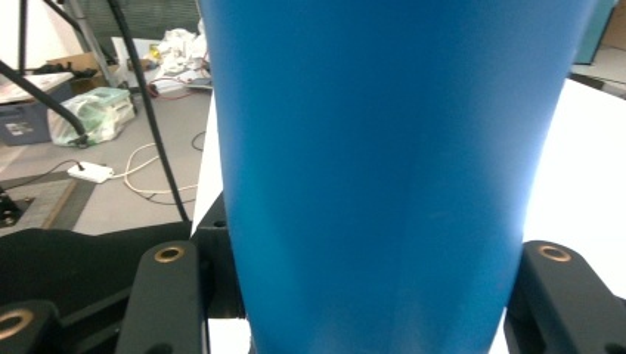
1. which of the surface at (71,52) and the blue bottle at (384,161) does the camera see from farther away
the surface at (71,52)
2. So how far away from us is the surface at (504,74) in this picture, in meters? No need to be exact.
Close to 0.04 m.
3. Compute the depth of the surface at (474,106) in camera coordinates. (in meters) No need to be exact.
Roughly 0.04 m.
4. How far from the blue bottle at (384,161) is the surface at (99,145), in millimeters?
Around 3104 mm, point to point.
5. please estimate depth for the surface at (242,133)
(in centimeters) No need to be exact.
5 cm, roughly.
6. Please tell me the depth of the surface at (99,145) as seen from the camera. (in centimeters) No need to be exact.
Roughly 260 cm from the viewpoint.
